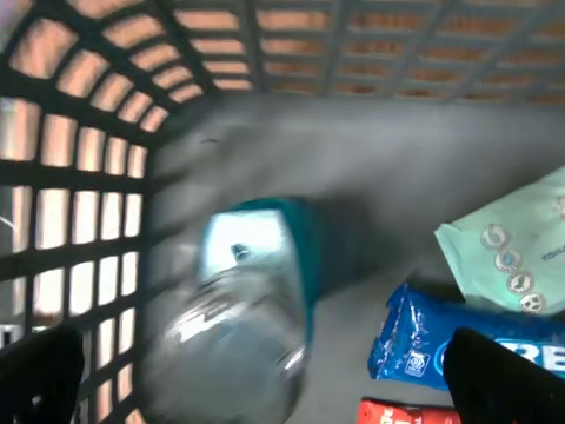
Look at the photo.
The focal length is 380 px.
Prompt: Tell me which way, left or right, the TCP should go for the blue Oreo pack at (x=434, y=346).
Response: right

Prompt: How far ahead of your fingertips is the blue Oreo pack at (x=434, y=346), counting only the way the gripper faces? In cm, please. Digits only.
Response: 8.8

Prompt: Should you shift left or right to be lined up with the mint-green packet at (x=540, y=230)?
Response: right

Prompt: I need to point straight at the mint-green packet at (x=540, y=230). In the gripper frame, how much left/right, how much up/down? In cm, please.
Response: right 16.0 and down 3.2

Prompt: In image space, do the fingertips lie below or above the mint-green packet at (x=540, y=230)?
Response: below

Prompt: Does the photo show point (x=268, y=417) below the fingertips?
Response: yes

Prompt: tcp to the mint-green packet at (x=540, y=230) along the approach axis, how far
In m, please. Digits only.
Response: 0.118

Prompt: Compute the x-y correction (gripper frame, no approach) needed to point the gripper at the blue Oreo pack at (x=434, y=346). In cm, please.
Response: right 9.9 and down 9.0

